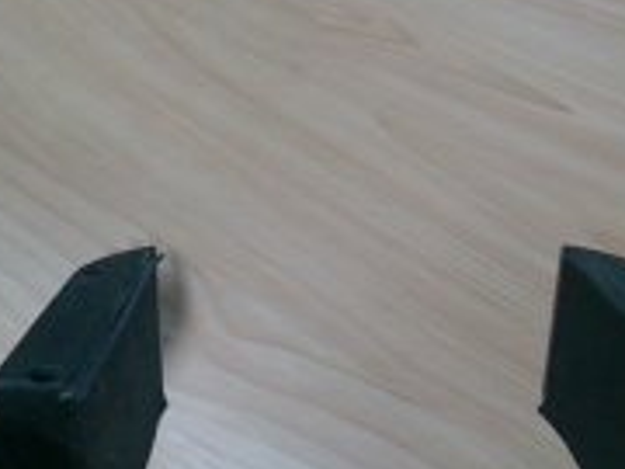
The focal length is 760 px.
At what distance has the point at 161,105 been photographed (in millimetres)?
298

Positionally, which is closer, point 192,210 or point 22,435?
point 22,435

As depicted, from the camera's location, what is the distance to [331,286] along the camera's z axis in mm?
241

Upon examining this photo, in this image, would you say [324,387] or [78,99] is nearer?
[324,387]

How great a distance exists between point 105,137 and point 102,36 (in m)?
0.066

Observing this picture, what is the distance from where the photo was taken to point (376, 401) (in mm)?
214

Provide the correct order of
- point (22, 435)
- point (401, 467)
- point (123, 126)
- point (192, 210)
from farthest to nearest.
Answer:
1. point (123, 126)
2. point (192, 210)
3. point (401, 467)
4. point (22, 435)

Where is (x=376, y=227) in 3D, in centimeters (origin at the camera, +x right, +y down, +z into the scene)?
(2.2, -0.2, 25.6)

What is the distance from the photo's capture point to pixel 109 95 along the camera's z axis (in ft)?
0.990

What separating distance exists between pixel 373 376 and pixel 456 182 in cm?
8.5

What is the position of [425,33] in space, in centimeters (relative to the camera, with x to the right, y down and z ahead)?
(4.9, -8.7, 32.9)

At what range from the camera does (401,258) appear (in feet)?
0.812

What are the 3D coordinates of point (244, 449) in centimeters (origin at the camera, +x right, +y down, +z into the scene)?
(-1.9, 5.9, 20.5)

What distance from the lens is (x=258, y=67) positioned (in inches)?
12.31

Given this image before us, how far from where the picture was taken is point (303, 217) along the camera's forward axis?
259 millimetres

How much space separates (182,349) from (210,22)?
0.553 feet

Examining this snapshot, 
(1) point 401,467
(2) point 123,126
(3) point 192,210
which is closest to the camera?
(1) point 401,467

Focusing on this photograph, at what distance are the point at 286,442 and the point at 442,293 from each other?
70 millimetres

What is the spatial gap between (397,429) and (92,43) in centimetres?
21.5

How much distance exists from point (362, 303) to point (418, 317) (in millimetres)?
18

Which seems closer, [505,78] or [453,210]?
[453,210]

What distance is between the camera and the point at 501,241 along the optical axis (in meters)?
0.253

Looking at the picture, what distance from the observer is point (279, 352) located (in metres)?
0.225
